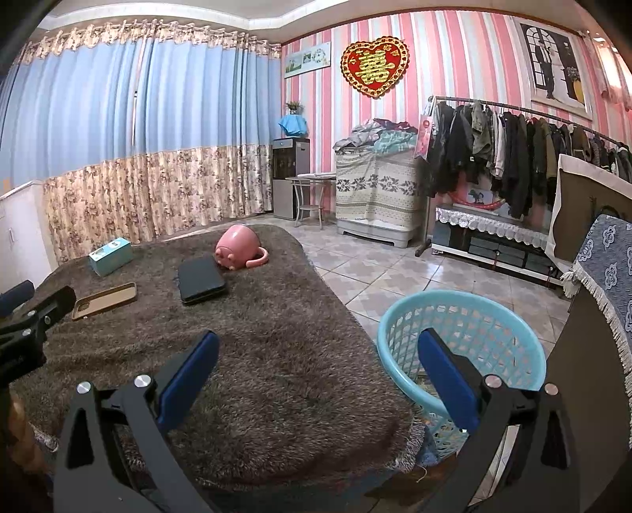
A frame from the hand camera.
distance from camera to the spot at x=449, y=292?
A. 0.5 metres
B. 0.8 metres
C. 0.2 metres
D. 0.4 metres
D.
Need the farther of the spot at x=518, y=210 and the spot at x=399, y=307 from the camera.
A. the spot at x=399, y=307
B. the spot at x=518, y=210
B.
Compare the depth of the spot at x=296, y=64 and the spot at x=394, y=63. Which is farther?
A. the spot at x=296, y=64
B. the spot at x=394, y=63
A.
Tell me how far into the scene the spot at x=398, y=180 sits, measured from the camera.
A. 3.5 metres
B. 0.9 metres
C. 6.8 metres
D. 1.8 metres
D.
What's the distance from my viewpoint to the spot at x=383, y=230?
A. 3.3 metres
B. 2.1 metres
B.
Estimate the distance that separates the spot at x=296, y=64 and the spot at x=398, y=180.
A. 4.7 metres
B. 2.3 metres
B.
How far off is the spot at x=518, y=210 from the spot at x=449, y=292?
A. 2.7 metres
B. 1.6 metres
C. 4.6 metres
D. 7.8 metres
B.
